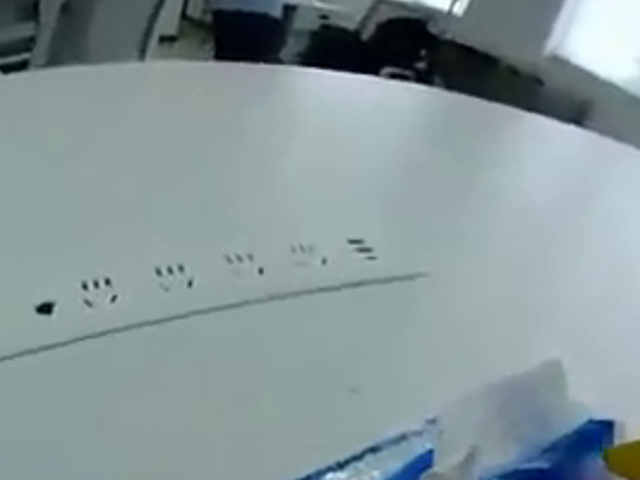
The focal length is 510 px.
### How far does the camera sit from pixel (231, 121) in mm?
518

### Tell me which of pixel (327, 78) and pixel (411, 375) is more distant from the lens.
pixel (327, 78)

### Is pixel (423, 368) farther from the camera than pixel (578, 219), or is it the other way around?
pixel (578, 219)

